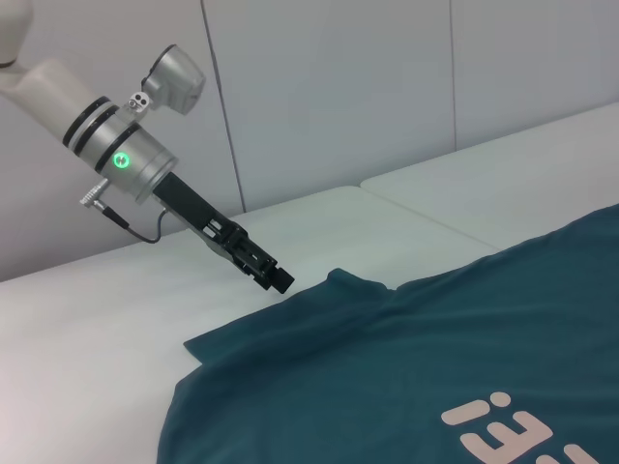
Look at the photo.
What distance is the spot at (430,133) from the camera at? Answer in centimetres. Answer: About 109.1 centimetres
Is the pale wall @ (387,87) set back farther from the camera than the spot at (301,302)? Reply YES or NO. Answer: YES
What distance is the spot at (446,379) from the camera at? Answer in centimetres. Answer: About 46.0 centimetres
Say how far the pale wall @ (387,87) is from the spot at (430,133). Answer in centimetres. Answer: About 13.2 centimetres
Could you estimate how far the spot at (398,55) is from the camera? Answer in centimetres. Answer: About 100.9 centimetres
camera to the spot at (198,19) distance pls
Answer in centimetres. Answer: About 84.6 centimetres
